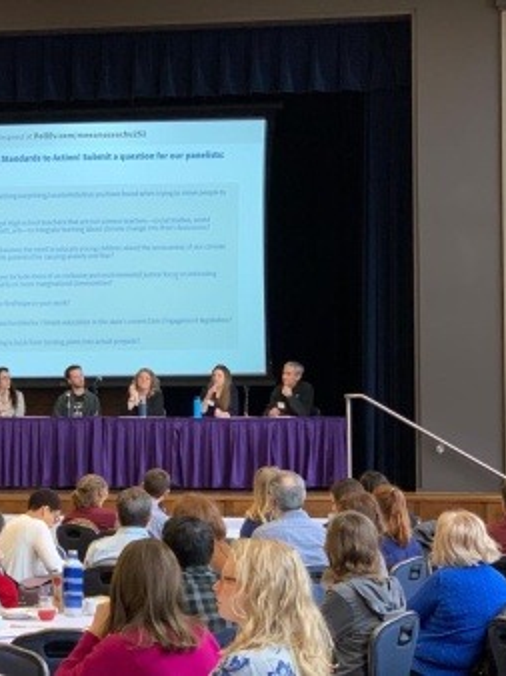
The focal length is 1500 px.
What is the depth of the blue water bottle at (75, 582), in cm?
603.1
